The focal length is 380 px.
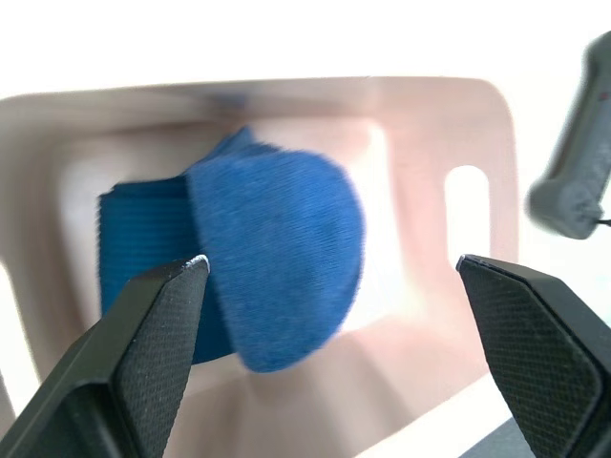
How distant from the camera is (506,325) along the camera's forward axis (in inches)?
3.17

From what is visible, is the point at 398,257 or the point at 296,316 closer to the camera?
the point at 296,316

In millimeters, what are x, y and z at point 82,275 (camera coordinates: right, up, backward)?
(-104, -21, -172)

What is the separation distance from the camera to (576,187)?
0.33 m

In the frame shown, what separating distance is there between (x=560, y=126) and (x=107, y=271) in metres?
0.40

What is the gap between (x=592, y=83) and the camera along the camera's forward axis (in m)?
0.36

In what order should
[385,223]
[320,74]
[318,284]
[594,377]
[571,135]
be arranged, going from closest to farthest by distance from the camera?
[594,377], [320,74], [318,284], [385,223], [571,135]

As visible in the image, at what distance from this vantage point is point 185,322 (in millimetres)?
85

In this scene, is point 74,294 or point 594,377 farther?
point 74,294

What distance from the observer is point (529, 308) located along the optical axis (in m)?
0.07

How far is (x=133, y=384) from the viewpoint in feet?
0.20

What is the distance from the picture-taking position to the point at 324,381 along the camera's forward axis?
0.22 meters

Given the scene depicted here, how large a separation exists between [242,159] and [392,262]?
16.8 cm

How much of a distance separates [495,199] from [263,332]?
0.15 metres

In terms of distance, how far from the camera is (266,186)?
137mm

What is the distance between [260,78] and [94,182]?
105 millimetres

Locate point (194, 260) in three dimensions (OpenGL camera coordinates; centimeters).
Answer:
(-2.8, -0.8, -9.4)

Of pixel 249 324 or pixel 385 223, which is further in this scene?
pixel 385 223

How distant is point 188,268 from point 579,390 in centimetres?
7.9

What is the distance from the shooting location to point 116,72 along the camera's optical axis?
0.308 feet

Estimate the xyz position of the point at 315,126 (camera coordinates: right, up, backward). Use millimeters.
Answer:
(6, 60, -218)

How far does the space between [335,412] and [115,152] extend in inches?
6.68

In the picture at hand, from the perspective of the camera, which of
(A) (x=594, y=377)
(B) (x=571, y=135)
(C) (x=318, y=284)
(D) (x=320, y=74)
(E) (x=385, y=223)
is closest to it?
(A) (x=594, y=377)
